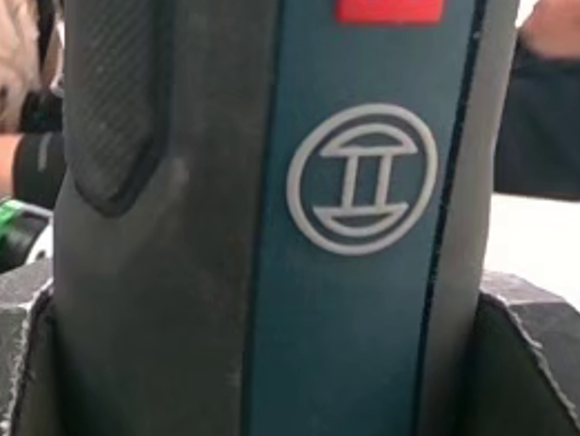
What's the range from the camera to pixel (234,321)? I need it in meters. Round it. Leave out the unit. 0.07
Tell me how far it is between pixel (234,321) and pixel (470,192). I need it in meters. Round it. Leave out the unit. 0.02
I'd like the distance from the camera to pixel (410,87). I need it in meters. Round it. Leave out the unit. 0.06
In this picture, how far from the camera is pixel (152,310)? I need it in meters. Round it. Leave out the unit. 0.07
